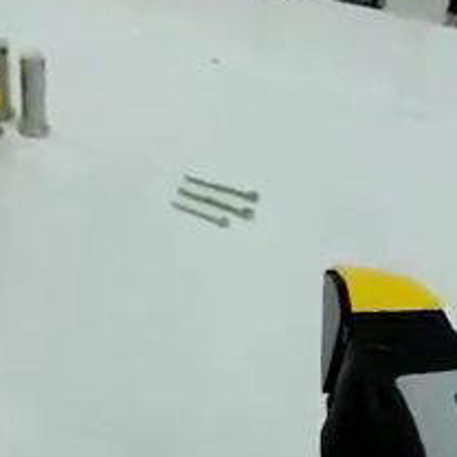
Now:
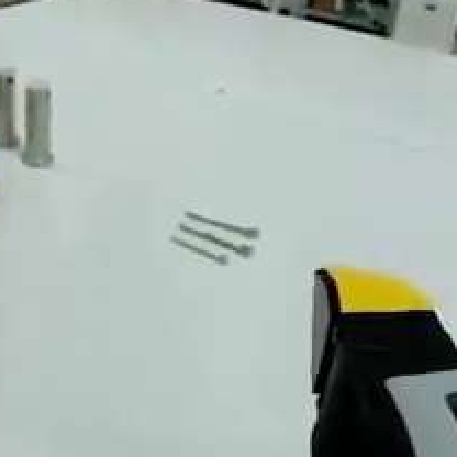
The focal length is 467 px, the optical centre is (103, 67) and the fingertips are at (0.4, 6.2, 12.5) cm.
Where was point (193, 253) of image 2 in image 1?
[193, 217]
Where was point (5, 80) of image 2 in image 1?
out of view
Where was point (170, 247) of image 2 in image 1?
[169, 211]
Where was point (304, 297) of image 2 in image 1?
[314, 292]
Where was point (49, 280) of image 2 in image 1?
[49, 246]
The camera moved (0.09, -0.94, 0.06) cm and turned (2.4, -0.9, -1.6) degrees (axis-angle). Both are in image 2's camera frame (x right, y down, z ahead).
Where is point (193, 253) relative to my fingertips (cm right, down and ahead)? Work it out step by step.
Same point in image 1: (193, 217)
Lens distortion: too large to triangulate
Depth by eye ≈ 27.0 cm
Right of the camera ≈ 5.6 cm
Down from the camera ≈ 11.6 cm
Offset = (right, down, depth) − fingertips = (5.6, 11.6, 27.0) − (0.4, 6.2, 12.5) = (5.2, 5.4, 14.5) cm
Would the fingertips close on that exact spot? no
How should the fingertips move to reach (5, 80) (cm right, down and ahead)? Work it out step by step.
Same point in image 1: out of view, so can't triangulate
Depth by eye ≈ 36.8 cm
Right of the camera ≈ -7.9 cm
Down from the camera ≈ 1.0 cm
Offset = (right, down, depth) − fingertips = (-7.9, 1.0, 36.8) − (0.4, 6.2, 12.5) = (-8.3, -5.2, 24.3) cm
Would the fingertips close on that exact spot? no
